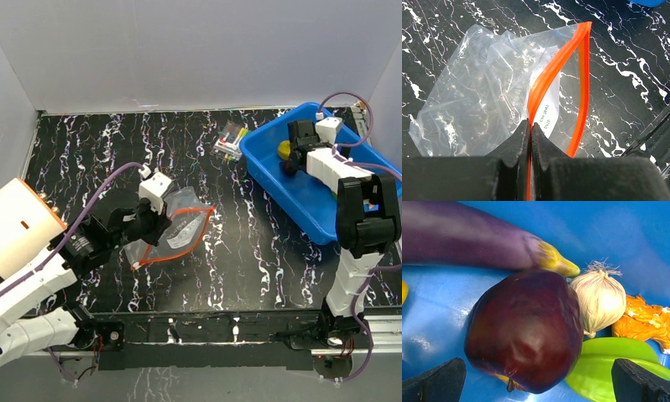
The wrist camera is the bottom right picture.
To be level with the purple eggplant located at x=420, y=227, the gripper must still advance 0.059 meters.
Depth-wise, along the approach, the dark red round fruit located at x=526, y=329 lies in front of the fingers by 0.008 meters.
To grasp the purple eggplant located at x=420, y=227, the jaws have to slide left.
